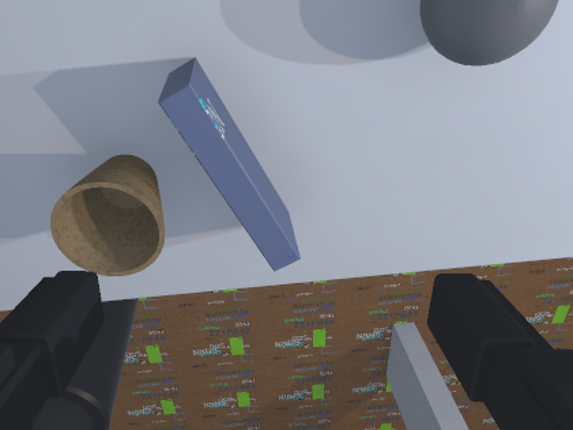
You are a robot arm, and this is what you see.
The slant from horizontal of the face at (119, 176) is 81 degrees.
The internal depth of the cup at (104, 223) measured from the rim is 2.1 inches.
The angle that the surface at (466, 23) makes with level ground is 42 degrees.
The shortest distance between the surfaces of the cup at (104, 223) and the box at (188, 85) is 1.2 inches.
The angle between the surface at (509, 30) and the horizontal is 21 degrees.
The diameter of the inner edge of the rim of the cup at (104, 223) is 1.9 inches.
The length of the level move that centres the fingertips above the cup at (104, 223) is 3.2 inches.
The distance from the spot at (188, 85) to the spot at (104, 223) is 4.1 inches.
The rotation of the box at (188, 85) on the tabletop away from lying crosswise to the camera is 63 degrees.
